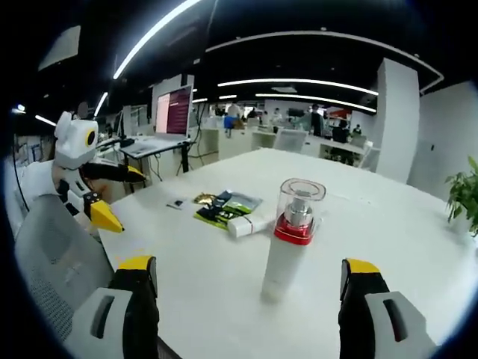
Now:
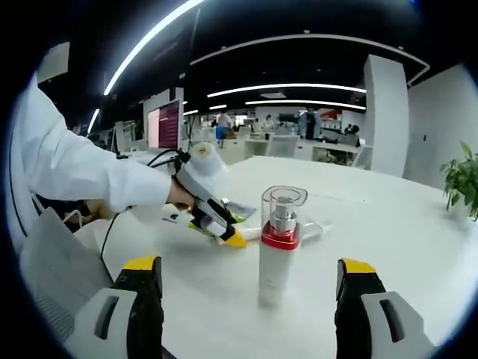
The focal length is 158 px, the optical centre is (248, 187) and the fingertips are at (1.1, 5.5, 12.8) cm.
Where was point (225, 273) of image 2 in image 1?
[228, 265]
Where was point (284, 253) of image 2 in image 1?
[296, 248]
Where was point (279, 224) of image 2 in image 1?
[294, 217]
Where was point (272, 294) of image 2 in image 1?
[276, 289]
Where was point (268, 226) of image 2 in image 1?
[282, 219]
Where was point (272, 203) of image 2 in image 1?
[290, 196]
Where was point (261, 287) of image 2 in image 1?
[265, 282]
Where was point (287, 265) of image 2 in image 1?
[298, 261]
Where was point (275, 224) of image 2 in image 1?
[289, 217]
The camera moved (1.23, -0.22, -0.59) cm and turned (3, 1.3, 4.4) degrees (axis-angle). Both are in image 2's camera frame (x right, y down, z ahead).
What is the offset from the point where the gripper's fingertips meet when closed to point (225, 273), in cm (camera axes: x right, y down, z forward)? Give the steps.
Match in image 1: (228, 265)
Lens distortion: too large to triangulate
Depth by eye ≈ 24.2 cm
Right of the camera ≈ -4.0 cm
Down from the camera ≈ 14.8 cm
Offset = (right, down, depth) - fingertips = (-4.0, 14.8, 24.2) - (1.1, 5.5, 12.8) = (-5.1, 9.3, 11.4) cm
If I closed now, would that point be between the fingertips? no
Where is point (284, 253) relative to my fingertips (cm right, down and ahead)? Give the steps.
Match in image 1: (296, 248)
Lens distortion: too large to triangulate
Depth by eye ≈ 13.8 cm
Right of the camera ≈ 3.4 cm
Down from the camera ≈ 6.3 cm
Offset = (right, down, depth) - fingertips = (3.4, 6.3, 13.8) - (1.1, 5.5, 12.8) = (2.3, 0.8, 1.0) cm
If I closed now, would that point be between the fingertips? maybe
